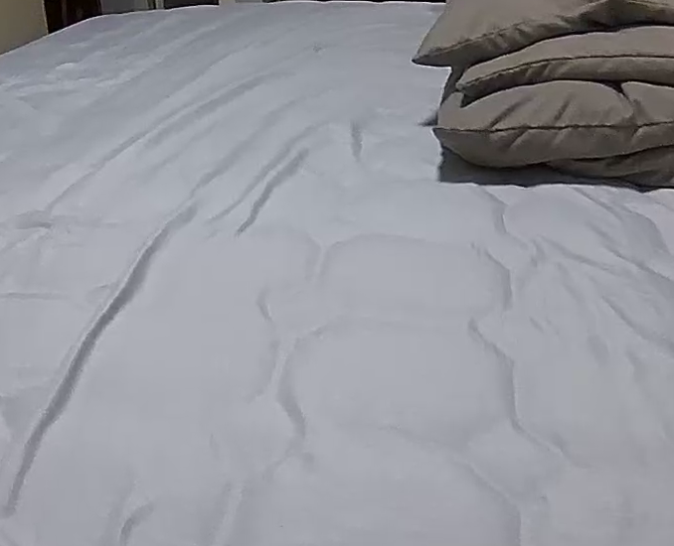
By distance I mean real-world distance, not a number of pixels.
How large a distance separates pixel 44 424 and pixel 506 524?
236mm

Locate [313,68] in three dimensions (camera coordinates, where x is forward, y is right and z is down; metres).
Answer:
(0.999, -0.030, -0.282)

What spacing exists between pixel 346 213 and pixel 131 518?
0.327m

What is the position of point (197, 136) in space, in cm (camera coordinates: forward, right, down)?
(75.2, -14.2, -14.3)

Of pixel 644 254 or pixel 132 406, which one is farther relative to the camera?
pixel 644 254

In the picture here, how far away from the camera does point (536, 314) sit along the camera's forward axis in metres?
0.457

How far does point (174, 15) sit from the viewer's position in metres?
1.523

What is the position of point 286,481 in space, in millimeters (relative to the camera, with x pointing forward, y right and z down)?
(331, -23, 95)

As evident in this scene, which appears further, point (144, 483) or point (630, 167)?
point (630, 167)

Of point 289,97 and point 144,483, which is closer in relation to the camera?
point 144,483

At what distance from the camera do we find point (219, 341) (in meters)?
0.429

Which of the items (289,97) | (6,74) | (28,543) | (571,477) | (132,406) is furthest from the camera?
(6,74)

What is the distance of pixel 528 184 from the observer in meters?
0.642

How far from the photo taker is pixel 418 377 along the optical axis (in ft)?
1.312

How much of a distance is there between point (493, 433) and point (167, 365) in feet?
0.597

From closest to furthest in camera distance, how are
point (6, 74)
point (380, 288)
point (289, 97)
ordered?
point (380, 288), point (289, 97), point (6, 74)

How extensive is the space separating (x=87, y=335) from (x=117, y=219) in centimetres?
17.5

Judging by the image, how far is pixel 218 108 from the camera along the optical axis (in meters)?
0.839

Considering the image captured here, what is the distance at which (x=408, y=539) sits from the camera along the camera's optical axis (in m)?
0.300

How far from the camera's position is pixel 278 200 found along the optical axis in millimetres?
602

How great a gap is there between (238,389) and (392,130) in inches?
17.24

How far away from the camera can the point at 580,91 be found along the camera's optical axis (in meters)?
0.637

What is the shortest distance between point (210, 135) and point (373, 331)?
1.277 feet
